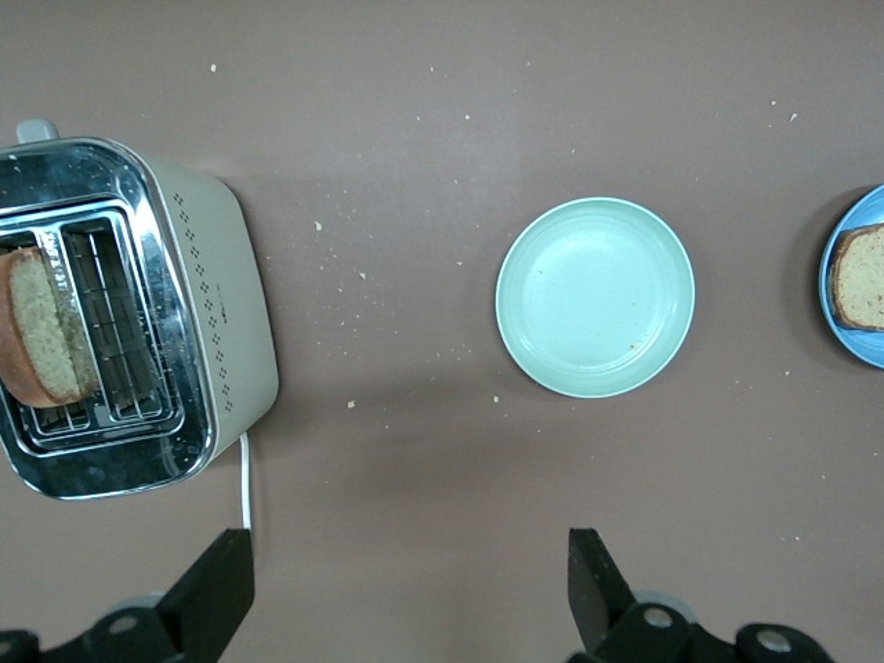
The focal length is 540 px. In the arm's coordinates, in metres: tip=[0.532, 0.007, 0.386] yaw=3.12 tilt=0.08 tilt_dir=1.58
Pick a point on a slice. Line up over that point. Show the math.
Slice: pixel (47, 369)
Spot straight below the gripper: (435, 332)
Error right in the image: about -0.244 m
Error up in the image: about 0.017 m (measured parallel to the ground, though from here the point appears below the landing spot)
Image right, in the arm's axes = (cos(yaw), sin(yaw)) = (cos(3.12), sin(3.12)) = (-1.000, 0.022)
Image up, in the arm's axes = (-sin(yaw), cos(yaw)) = (-0.022, -1.000)
Move = error right * image right + error up * image up = -0.244 * (-1.000, 0.022) + 0.017 * (-0.022, -1.000) = (0.244, -0.022) m
Goal = tip + move = (0.532, 0.007) + (0.244, -0.022) = (0.776, -0.015) m
Distance to move = sqrt(0.244^2 + (-0.022)^2) = 0.245 m
Lined up to begin with (within 0.02 m)? 0.245 >= 0.02, so no
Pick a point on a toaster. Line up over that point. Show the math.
Toaster: pixel (142, 238)
Spot straight below the gripper: (435, 332)
Error right in the image: about -0.190 m
Error up in the image: about 0.098 m
Image right, in the arm's axes = (cos(yaw), sin(yaw)) = (cos(3.12), sin(3.12)) = (-1.000, 0.022)
Image up, in the arm's axes = (-sin(yaw), cos(yaw)) = (-0.022, -1.000)
Move = error right * image right + error up * image up = -0.190 * (-1.000, 0.022) + 0.098 * (-0.022, -1.000) = (0.188, -0.102) m
Goal = tip + move = (0.532, 0.007) + (0.188, -0.102) = (0.720, -0.095) m
Distance to move = sqrt(0.188^2 + (-0.102)^2) = 0.214 m
Lined up to begin with (within 0.02 m)? 0.214 >= 0.02, so no
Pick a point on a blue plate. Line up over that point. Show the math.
Blue plate: pixel (597, 276)
Spot straight below the gripper: (435, 332)
Error right in the image: about 0.166 m
Error up in the image: about 0.055 m
Image right, in the arm's axes = (cos(yaw), sin(yaw)) = (cos(3.12), sin(3.12)) = (-1.000, 0.022)
Image up, in the arm's axes = (-sin(yaw), cos(yaw)) = (-0.022, -1.000)
Move = error right * image right + error up * image up = 0.166 * (-1.000, 0.022) + 0.055 * (-0.022, -1.000) = (-0.167, -0.051) m
Goal = tip + move = (0.532, 0.007) + (-0.167, -0.051) = (0.365, -0.044) m
Distance to move = sqrt((-0.167)^2 + (-0.051)^2) = 0.175 m
Lined up to begin with (within 0.02 m)? 0.175 >= 0.02, so no
